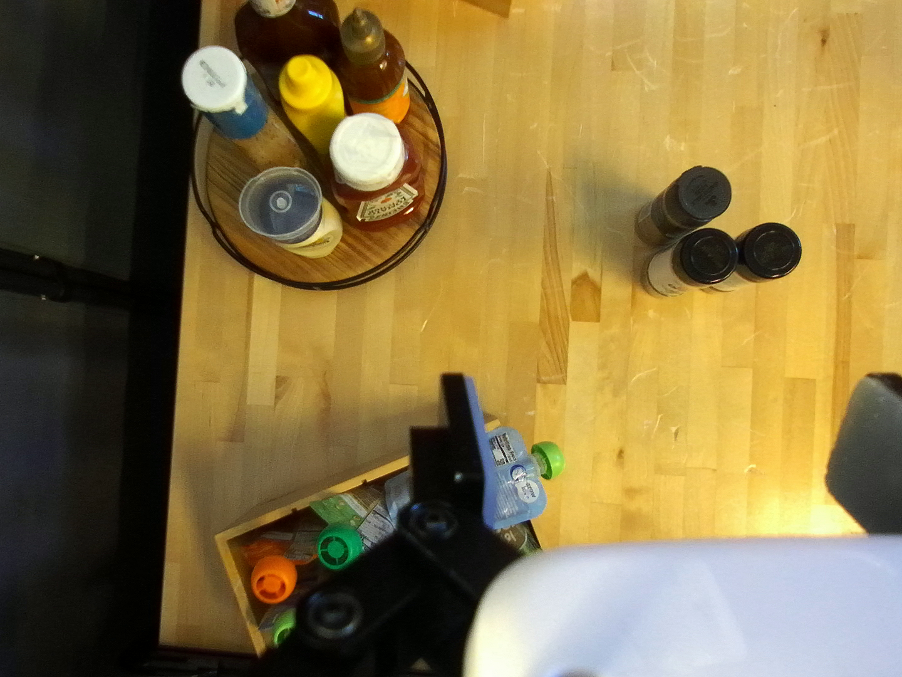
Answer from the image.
The round rack near x=369, y=252 is how far from the green cap near x=339, y=541? Use centimetres. Answer in a sentence.
The distance is about 27 centimetres.
What's farther from the viewpoint: the round rack or the spice jar near x=694, y=262? Answer in a sentence.
It's the round rack.
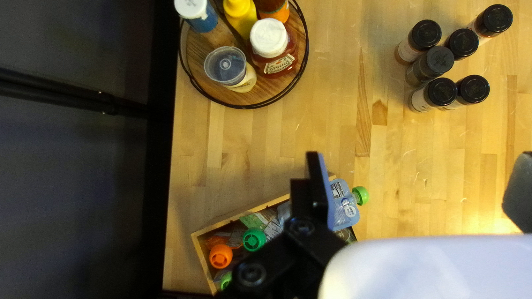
The green cap near x=254, y=237 is how far from the white lid near x=269, y=33? Use centimetres. Answer in a sentence.
The distance is about 29 centimetres.
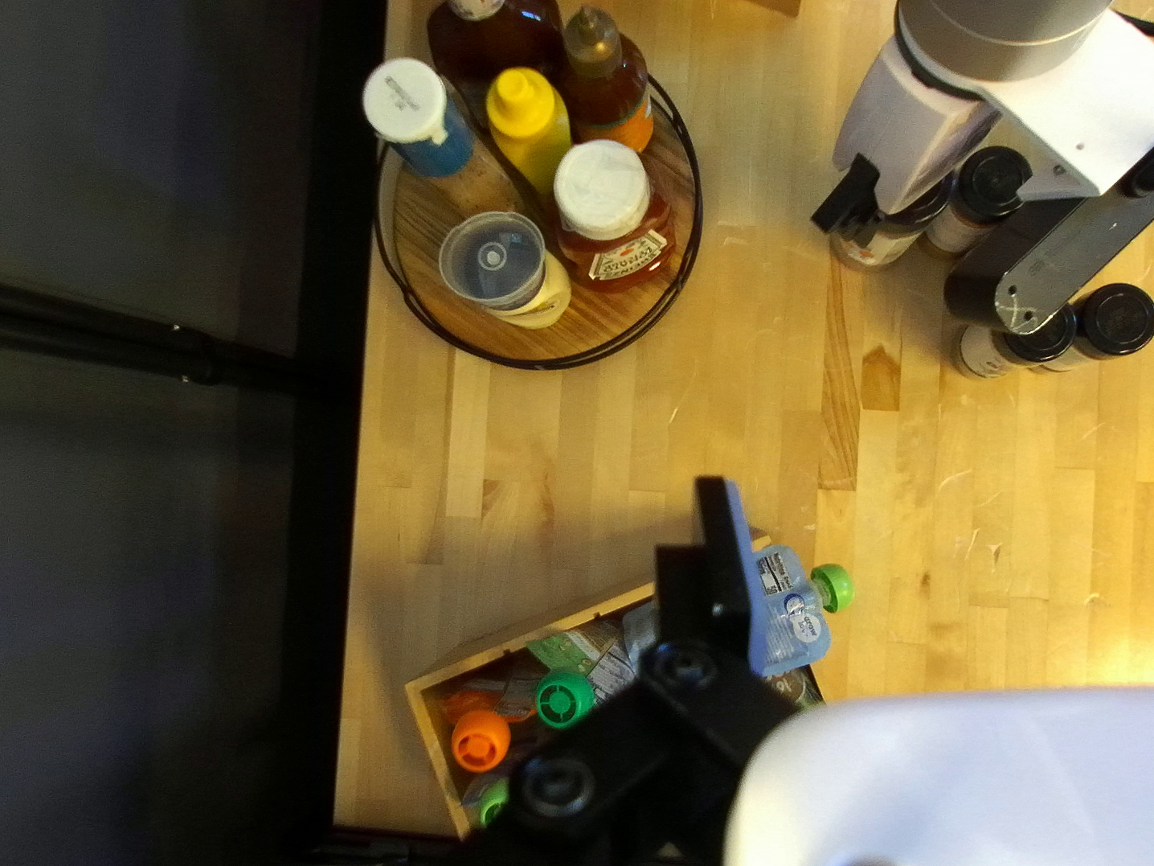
The green cap near x=565, y=692 is how far from the yellow bottle near x=527, y=113? Use centimetres. Answer in a sentence.
The distance is about 33 centimetres.
